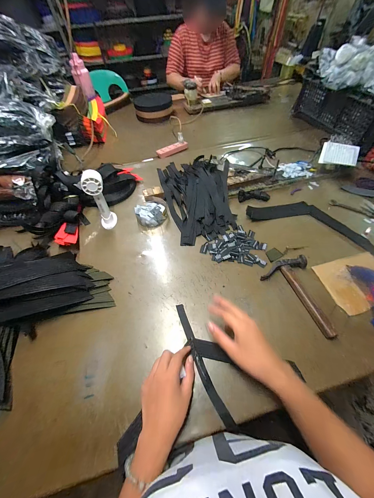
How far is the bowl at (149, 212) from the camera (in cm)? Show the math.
Edges: (136, 217), (166, 210)
Physical size ≈ 9.9 cm
Size in the image = √((166 - 136)² + (217 - 210)²) = 31 px
Focal length ≈ 190 px
Distance = focal length × physical size / size in the image = 190 × 9.9 / 31 = 60.7 cm
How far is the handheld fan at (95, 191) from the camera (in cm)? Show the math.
Edges: (86, 169), (109, 229)
Physical size ≈ 18.6 cm
Size in the image = √((109 - 86)² + (229 - 169)²) = 64 px
Distance = focal length × physical size / size in the image = 190 × 18.6 / 64 = 55.2 cm
